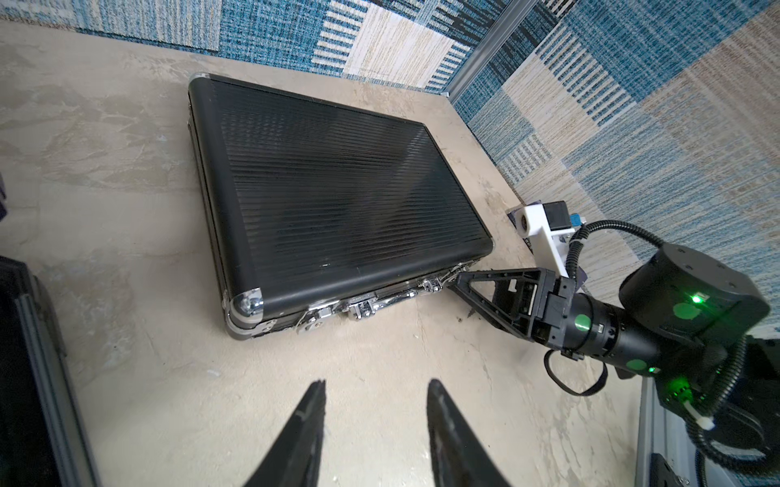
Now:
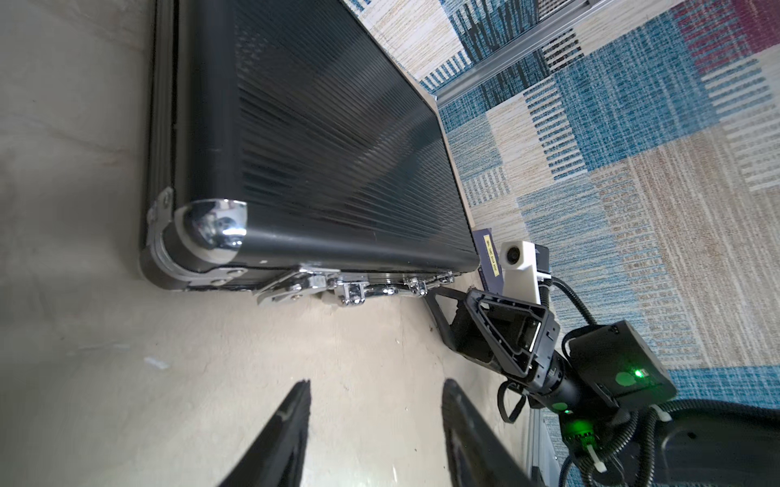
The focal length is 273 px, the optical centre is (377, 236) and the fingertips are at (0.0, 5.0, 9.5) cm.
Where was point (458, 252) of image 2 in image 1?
[465, 244]
